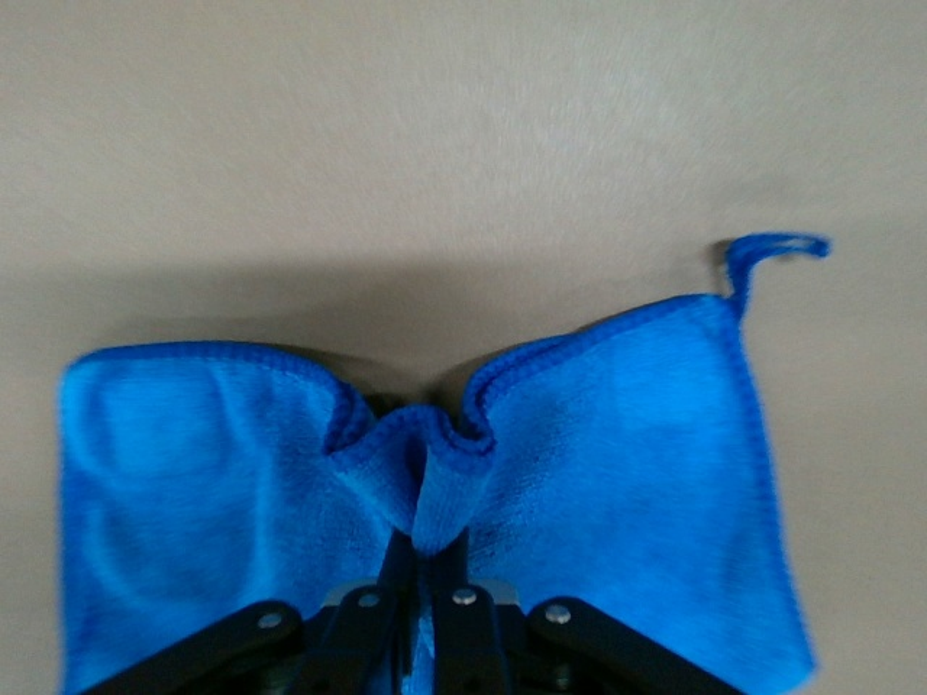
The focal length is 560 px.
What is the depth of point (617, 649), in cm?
9.8
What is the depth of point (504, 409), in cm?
16.4
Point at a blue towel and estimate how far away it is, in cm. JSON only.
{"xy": [233, 478], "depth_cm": 17.1}
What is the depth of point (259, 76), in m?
0.150
